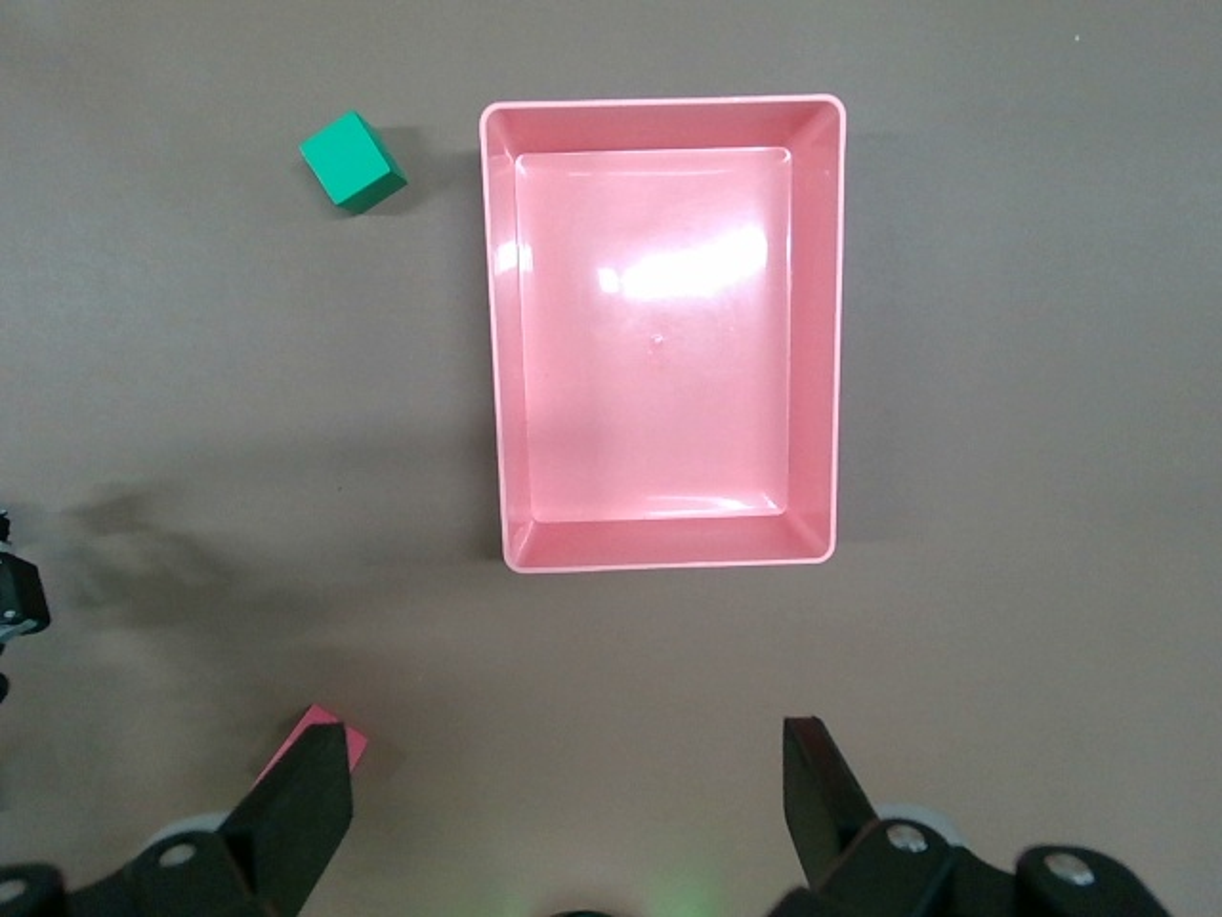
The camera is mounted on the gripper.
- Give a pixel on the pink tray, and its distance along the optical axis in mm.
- (659,335), 603 mm
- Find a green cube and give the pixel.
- (354,161)
